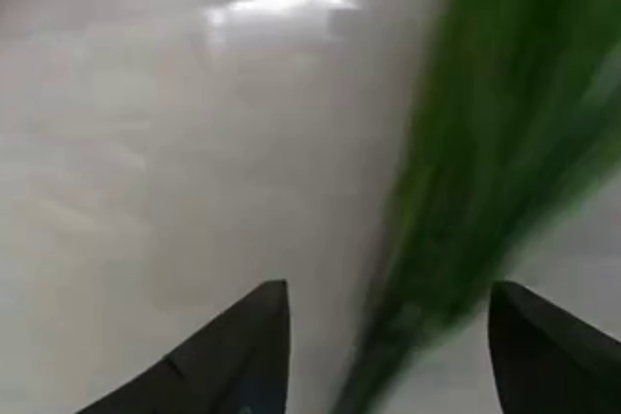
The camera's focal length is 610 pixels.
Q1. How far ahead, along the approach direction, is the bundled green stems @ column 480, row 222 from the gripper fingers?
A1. 1.3cm

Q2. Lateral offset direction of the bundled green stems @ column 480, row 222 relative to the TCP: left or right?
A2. right

